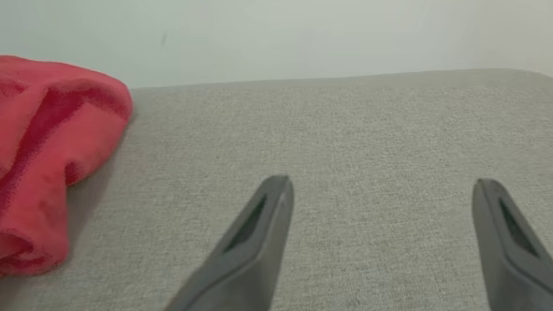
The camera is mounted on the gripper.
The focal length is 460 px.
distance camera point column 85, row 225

10.8 in

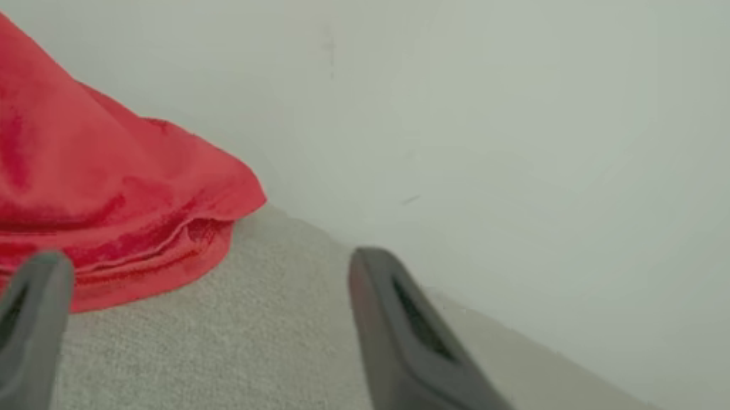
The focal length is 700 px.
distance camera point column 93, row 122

11.6 in

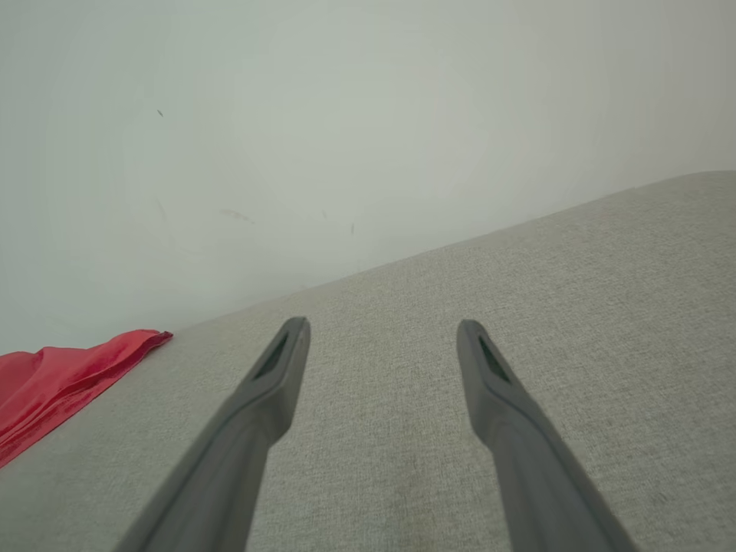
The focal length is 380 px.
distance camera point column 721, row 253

9.7 in

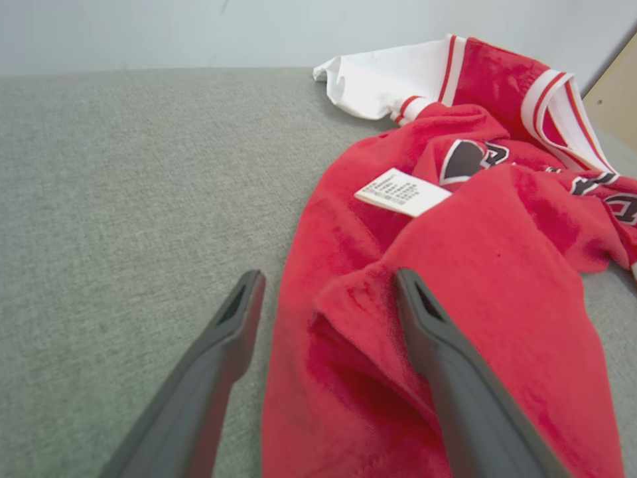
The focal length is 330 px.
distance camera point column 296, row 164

7.1 in

